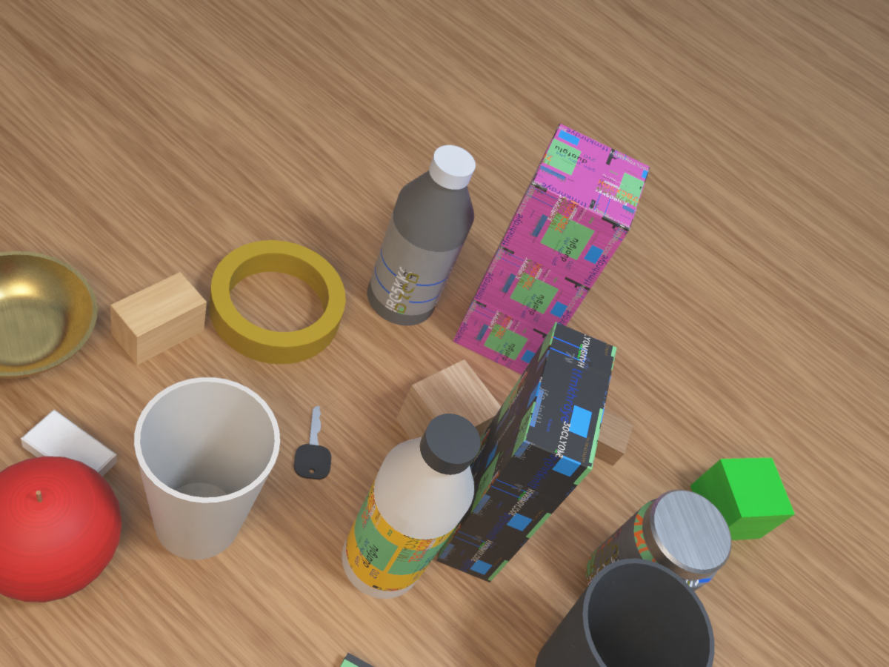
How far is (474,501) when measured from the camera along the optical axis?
552mm

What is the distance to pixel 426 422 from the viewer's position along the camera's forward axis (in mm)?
632

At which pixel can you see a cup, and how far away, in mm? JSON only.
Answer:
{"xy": [204, 460], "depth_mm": 572}

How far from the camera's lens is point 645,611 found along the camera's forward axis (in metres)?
0.556

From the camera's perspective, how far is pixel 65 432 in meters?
0.575

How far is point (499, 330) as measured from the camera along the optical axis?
0.693m

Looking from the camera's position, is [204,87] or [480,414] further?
[204,87]

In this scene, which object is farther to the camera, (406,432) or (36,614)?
(406,432)

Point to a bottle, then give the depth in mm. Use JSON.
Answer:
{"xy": [412, 508], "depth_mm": 485}

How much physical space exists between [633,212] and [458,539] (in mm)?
246

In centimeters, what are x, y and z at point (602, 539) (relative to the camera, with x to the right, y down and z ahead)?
(11.8, 15.4, 65.6)

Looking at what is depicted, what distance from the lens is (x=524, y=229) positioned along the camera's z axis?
1.996ft

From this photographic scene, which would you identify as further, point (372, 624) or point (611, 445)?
point (611, 445)

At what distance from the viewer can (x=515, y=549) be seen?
56.4cm

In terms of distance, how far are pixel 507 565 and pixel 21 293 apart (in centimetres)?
39.9

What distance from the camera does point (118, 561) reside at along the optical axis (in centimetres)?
55.2

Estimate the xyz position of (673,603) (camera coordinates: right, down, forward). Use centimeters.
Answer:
(14.0, 16.5, 53.7)

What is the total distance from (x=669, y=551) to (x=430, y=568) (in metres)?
0.163

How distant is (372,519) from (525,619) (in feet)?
0.512
